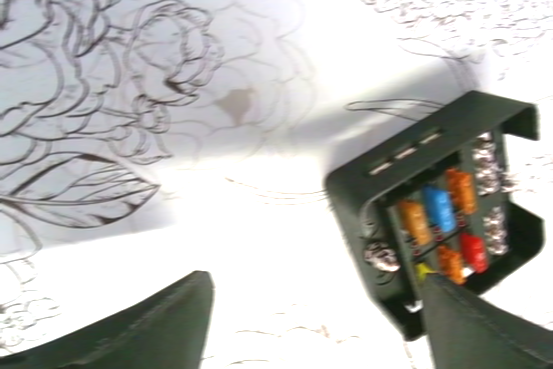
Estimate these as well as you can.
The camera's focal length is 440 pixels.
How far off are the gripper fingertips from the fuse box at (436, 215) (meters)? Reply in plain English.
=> Straight-line range from the fingertips to the fuse box at (436, 215): 0.07 m.
